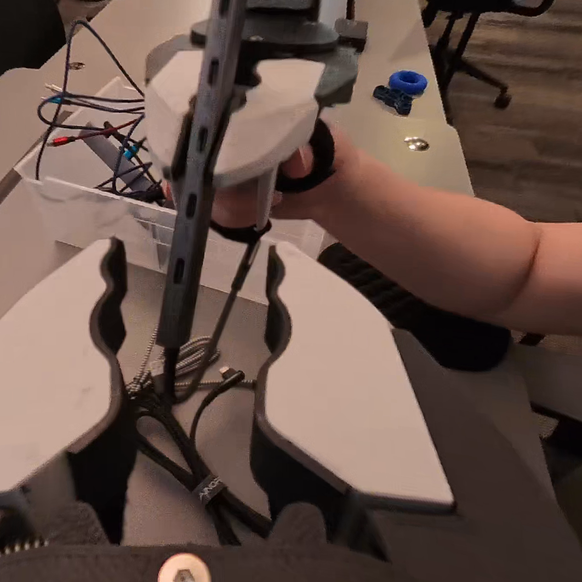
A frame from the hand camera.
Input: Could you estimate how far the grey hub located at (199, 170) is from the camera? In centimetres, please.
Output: 13.5 cm.
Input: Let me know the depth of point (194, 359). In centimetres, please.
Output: 39.3 cm.
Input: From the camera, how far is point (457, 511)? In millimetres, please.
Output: 68 mm.
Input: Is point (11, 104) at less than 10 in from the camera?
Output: No.
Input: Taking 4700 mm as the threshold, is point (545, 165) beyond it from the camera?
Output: No.
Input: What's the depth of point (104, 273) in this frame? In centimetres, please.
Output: 10.2 cm.
